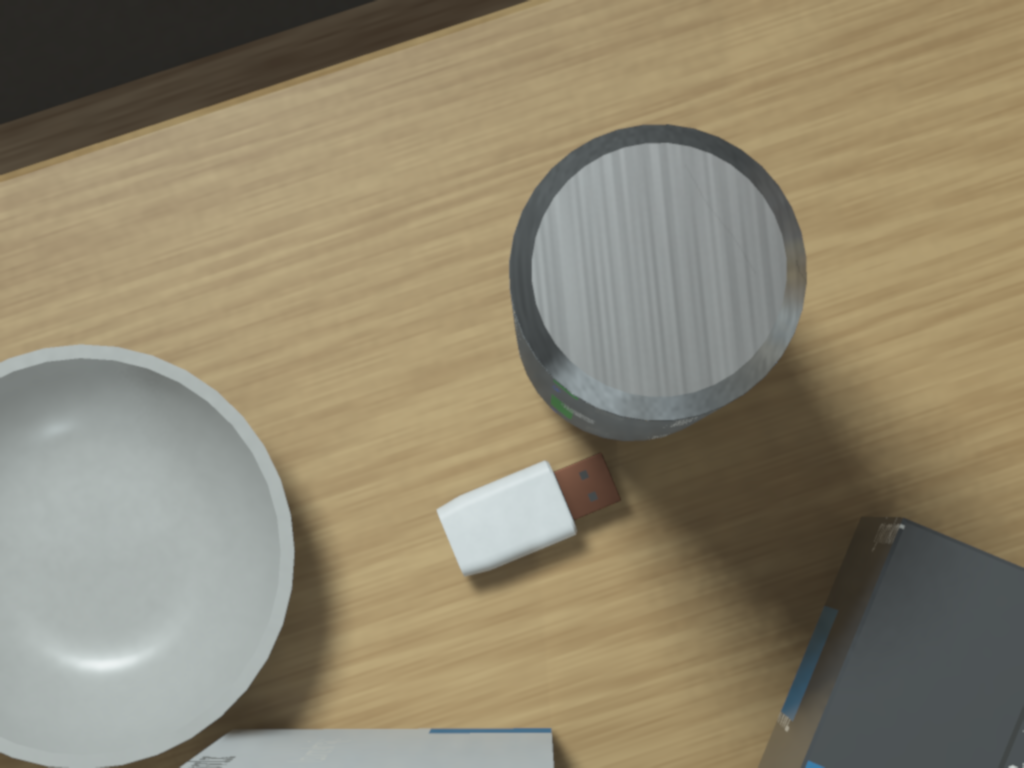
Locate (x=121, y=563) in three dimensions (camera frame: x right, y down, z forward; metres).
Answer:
(-0.089, 0.041, 0.560)

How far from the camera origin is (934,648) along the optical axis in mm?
495

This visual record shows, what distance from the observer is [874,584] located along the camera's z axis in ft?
1.63

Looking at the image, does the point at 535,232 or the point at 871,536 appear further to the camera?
the point at 871,536

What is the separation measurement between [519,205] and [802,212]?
2.58 inches

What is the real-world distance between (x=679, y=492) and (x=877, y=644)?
0.08 meters

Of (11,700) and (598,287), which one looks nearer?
(598,287)

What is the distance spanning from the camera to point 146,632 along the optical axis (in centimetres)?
56.0

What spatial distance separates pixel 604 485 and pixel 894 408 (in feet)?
0.23

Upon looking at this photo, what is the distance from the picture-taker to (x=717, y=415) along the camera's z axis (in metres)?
0.56

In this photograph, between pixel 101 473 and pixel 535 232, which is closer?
pixel 535 232

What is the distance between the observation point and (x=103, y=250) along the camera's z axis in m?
0.57

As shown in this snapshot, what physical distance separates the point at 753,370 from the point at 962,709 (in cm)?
10.3

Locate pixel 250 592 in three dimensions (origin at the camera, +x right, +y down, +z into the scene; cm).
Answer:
(-5.9, 4.7, 55.0)

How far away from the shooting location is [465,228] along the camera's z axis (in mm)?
568

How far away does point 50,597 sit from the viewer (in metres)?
0.56

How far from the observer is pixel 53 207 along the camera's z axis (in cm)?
56.9
